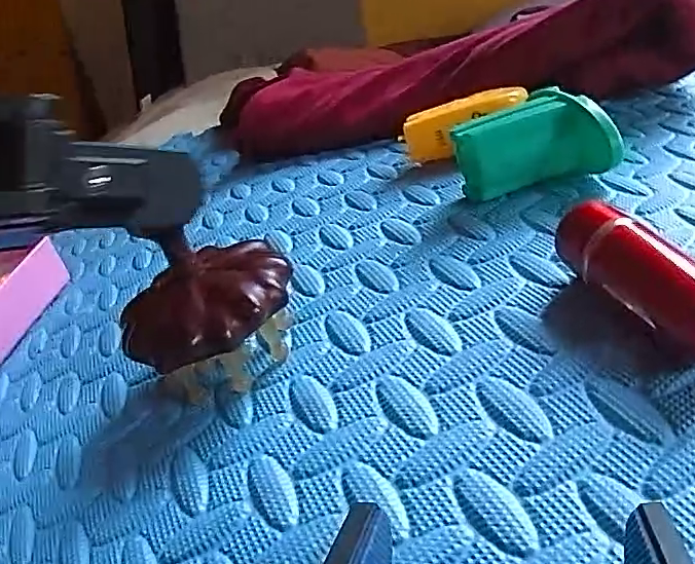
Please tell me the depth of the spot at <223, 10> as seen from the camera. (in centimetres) 107.3
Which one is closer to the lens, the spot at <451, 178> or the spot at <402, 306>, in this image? spot at <402, 306>
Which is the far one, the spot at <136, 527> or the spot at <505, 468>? spot at <136, 527>
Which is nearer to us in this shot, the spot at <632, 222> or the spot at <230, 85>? spot at <632, 222>
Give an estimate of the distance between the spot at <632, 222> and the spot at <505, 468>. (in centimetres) 8.6
